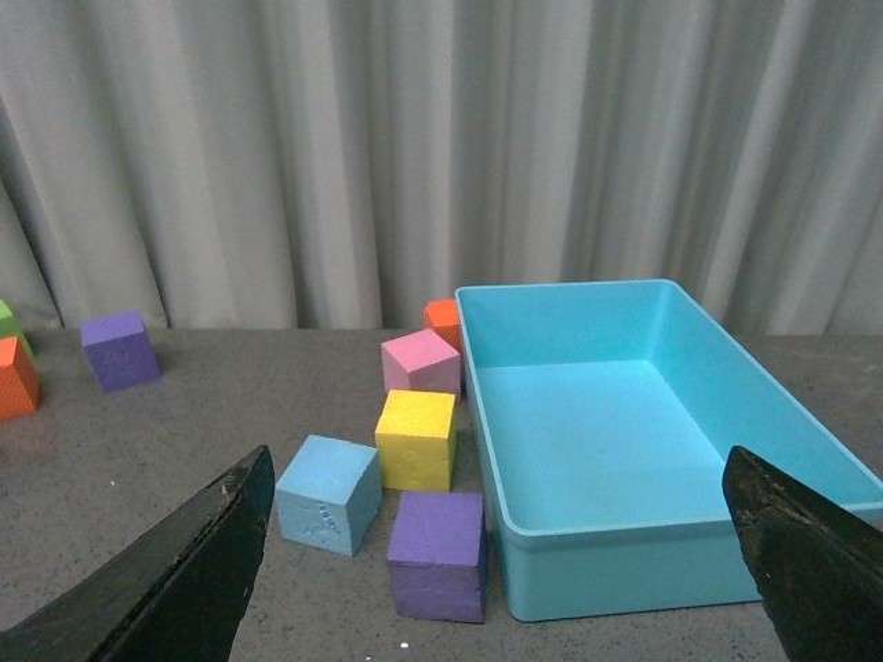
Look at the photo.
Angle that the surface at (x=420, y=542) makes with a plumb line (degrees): 87
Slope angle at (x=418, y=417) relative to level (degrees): 3
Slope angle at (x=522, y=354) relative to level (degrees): 89
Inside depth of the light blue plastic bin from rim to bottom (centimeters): 9.7
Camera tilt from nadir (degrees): 61
